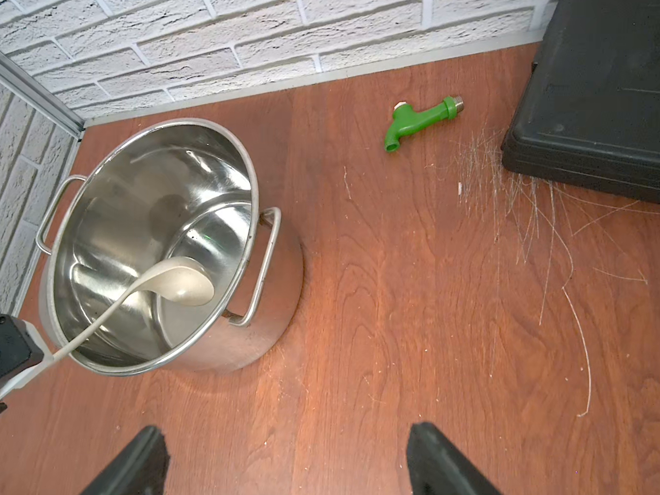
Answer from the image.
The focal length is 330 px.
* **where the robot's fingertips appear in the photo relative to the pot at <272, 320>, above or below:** Below.
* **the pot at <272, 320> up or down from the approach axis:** Down.
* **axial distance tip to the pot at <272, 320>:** 10 inches.
